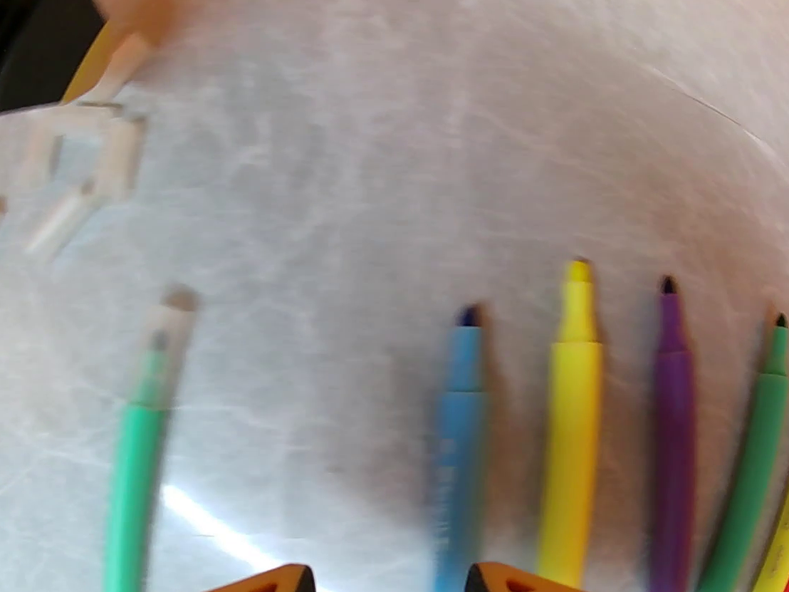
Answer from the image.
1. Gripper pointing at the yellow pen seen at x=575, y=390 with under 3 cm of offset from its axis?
no
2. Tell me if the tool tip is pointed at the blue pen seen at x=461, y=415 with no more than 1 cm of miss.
no
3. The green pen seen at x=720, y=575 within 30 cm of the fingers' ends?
yes
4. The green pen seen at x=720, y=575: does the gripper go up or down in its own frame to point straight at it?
down
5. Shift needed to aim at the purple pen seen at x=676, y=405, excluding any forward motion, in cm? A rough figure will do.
right 10 / up 0
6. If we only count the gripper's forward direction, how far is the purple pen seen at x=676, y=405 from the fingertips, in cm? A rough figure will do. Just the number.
5
